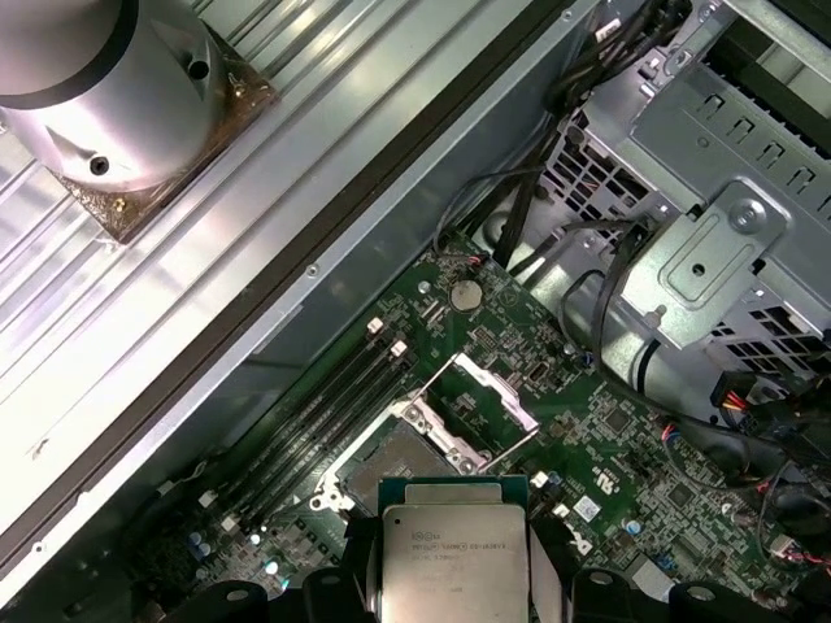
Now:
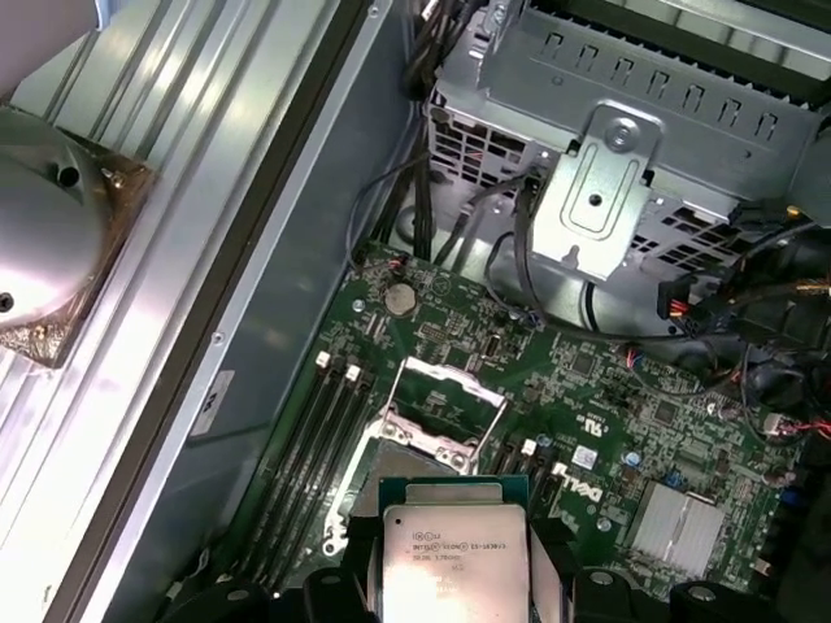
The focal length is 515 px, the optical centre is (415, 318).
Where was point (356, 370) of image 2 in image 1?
[402, 347]
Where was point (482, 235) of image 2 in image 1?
[563, 263]
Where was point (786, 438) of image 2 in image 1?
[789, 563]
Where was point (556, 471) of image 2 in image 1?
[557, 511]
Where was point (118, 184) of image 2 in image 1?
[239, 93]
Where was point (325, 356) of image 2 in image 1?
[378, 323]
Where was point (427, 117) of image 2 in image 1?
[561, 133]
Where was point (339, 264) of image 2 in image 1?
[420, 241]
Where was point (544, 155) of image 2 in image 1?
[663, 209]
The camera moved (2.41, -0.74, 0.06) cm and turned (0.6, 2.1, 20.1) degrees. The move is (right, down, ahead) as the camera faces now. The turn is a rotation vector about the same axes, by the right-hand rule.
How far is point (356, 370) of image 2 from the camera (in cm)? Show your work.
Same point in image 1: (402, 347)
Lens distortion: small
With the camera's turn undone = (402, 347) rotated by (-0.6, -2.1, -20.1) degrees = (395, 358)
Disparity in x = 395 - 356 = 39 px
Pixels from centre = 395 - 415 = -20 px
Depth = (focal length * move right - pixels from centre * move ahead) / disparity = (515 * 2.41 - (-20) * 0.06) / 39 = (1241.15 - (-1.2)) / 39 = 1242.35 / 39 = 31.9 cm
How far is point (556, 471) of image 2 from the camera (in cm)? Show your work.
Same point in image 1: (557, 511)
Lens distortion: small
With the camera's turn undone = (557, 511) rotated by (-0.6, -2.1, -20.1) degrees = (596, 458)
Disparity in x = 596 - 556 = 40 px
Pixels from centre = 596 - 415 = 181 px
Depth = (focal length * move right - pixels from centre * move ahead) / disparity = (515 * 2.41 - 181 * 0.06) / 40 = (1241.15 - 10.86) / 40 = 1230.29 / 40 = 30.8 cm
